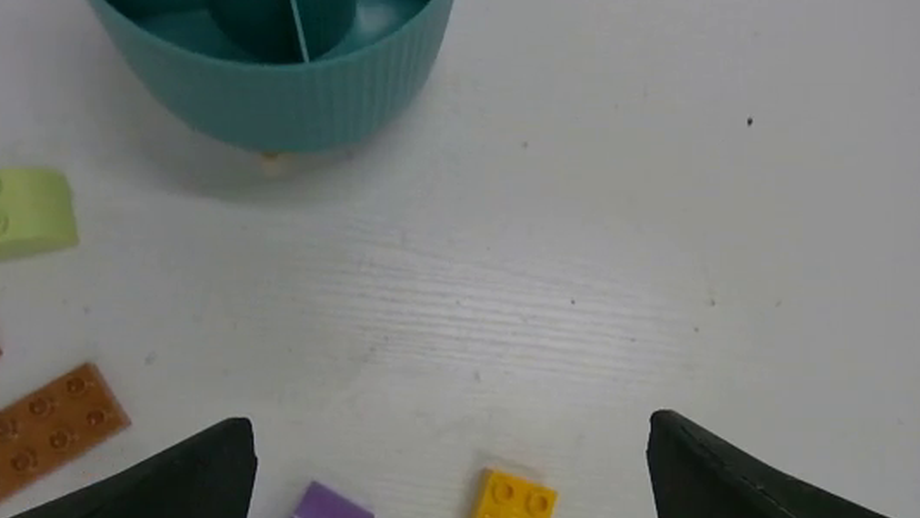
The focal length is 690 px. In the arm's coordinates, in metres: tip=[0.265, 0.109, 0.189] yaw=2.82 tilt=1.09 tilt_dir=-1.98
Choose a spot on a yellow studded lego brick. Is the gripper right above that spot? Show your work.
Yellow studded lego brick: pixel (511, 517)
Going straight down, the gripper lands at: (402, 458)
Gap right in the picture ≈ 0.046 m
Gap up in the picture ≈ -0.025 m
Picture right, in the arm's axes = (cos(yaw), sin(yaw)) = (cos(2.82), sin(2.82)) = (-0.949, 0.316)
Picture up, in the arm's axes = (-sin(yaw), cos(yaw)) = (-0.316, -0.949)
Move = gap right × picture right + gap up × picture up = 0.046 × (-0.949, 0.316) + (-0.025) × (-0.316, -0.949) = (-0.036, 0.038) m
Target = tip + move = (0.265, 0.109) + (-0.036, 0.038) = (0.229, 0.147) m
Length of the move = √((-0.036)² + 0.038²) = 0.052 m
Lined up (within 0.02 m)? 0.052 ≥ 0.02, so no
